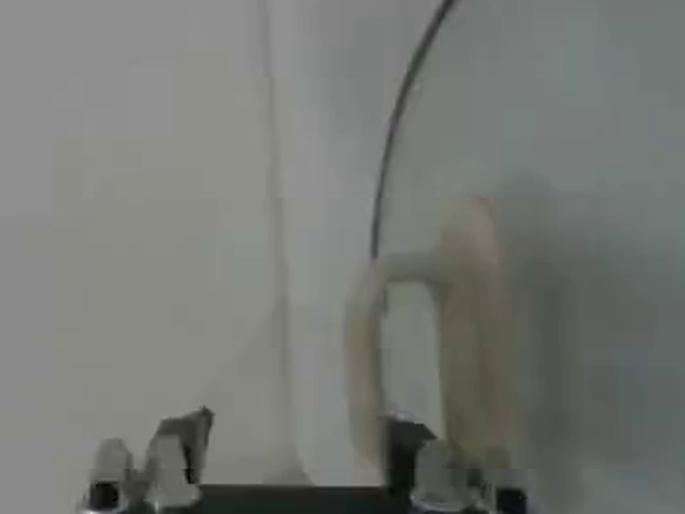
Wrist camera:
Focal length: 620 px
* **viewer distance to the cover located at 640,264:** 7.2 inches
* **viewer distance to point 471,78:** 9.6 inches
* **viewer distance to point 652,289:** 7.1 inches
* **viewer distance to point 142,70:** 19.9 inches
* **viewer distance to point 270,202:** 21.5 inches
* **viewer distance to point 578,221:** 8.0 inches
